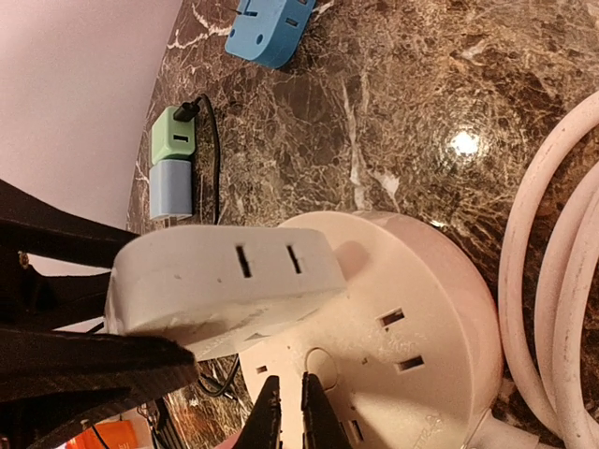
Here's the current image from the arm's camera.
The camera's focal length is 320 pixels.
am i left of the white plug seen at <215, 289>
Return a boolean.
false

What's the camera's distance to the white plug seen at <215, 289>? Measure in inches. A rough figure will do.
2 inches

